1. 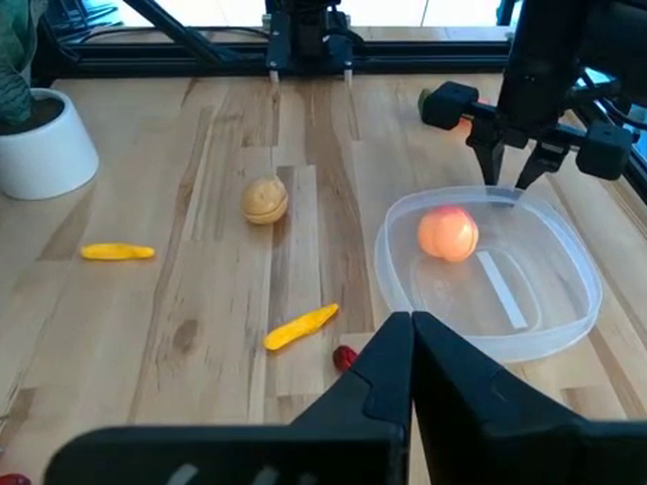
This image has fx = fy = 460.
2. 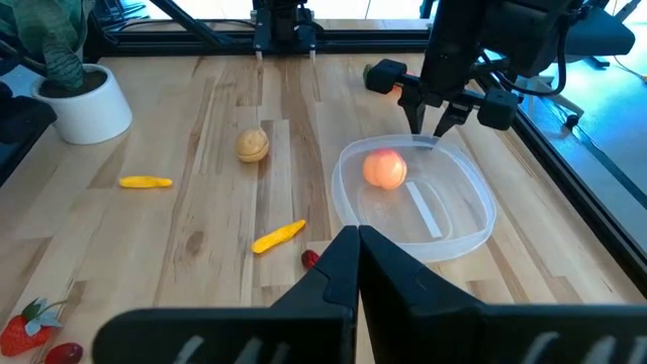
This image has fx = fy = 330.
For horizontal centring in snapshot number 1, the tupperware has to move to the left.
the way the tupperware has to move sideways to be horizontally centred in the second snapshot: left.
